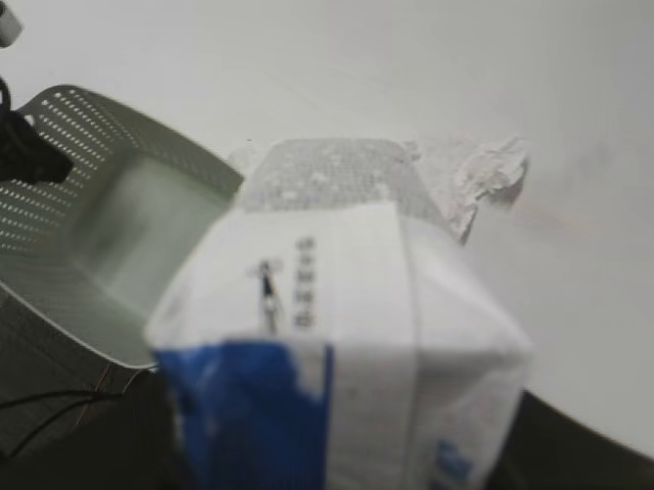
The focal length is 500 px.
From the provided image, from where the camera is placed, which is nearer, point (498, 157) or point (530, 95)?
point (498, 157)

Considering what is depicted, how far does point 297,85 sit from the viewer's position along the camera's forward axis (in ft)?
1.563

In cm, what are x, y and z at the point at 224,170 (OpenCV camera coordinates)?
(-7.7, -4.1, 36.9)

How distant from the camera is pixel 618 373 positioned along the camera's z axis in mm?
364

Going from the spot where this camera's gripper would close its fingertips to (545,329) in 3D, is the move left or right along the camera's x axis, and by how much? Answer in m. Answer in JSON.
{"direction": "right", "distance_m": 0.164}

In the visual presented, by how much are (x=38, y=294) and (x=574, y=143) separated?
438 mm

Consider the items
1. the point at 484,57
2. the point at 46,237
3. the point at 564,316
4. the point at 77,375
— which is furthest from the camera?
the point at 77,375

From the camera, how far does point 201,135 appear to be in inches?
18.81

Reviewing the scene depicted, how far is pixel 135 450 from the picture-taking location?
0.062 metres

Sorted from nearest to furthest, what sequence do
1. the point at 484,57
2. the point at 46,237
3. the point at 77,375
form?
the point at 46,237 < the point at 484,57 < the point at 77,375

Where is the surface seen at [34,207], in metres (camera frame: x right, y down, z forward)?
(-0.231, -0.015, 0.397)

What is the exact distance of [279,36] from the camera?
0.496 m

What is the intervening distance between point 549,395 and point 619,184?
17.6 centimetres

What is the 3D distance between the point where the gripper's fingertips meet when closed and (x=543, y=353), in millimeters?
309

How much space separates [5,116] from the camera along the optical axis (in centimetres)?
31.2

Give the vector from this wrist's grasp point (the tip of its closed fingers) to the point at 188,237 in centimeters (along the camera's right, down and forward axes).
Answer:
(-12.0, -1.6, 31.2)

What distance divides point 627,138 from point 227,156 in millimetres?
343

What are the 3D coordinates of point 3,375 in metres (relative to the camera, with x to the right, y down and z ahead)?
(-0.743, 0.340, 1.152)

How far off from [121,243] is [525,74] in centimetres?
38.4

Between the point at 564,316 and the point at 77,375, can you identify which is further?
the point at 77,375

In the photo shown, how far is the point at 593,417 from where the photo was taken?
0.359 m

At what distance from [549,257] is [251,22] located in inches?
14.04

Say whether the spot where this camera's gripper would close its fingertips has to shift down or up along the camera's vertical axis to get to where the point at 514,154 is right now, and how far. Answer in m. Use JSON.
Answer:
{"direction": "up", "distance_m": 0.082}

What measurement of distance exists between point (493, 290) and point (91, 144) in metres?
0.342

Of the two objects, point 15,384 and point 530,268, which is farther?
point 15,384

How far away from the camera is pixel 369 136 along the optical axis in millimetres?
450

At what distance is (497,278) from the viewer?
0.396 m
